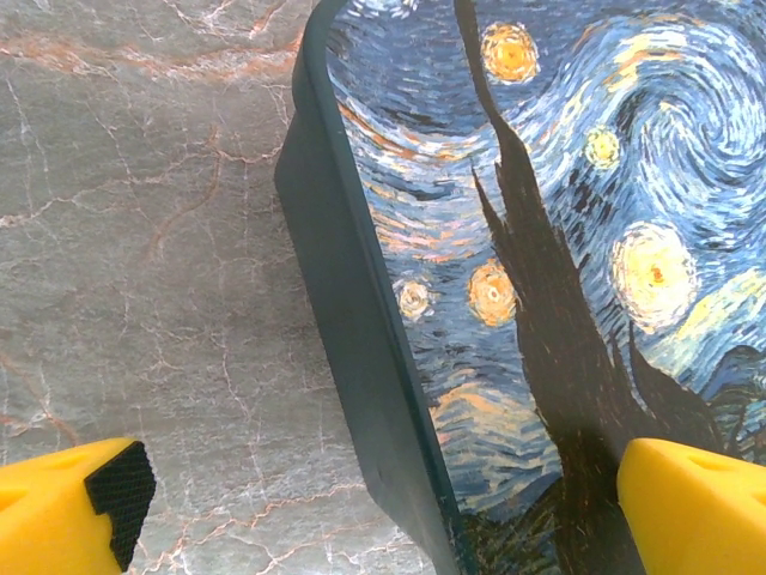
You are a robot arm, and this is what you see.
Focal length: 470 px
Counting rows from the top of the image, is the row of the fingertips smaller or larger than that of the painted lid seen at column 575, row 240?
Larger
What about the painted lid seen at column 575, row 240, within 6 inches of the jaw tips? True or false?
True
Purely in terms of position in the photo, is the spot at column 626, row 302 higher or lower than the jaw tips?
Higher
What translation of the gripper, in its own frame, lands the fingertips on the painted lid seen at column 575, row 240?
1.5 inches right, 1.6 inches up, 0.7 inches forward
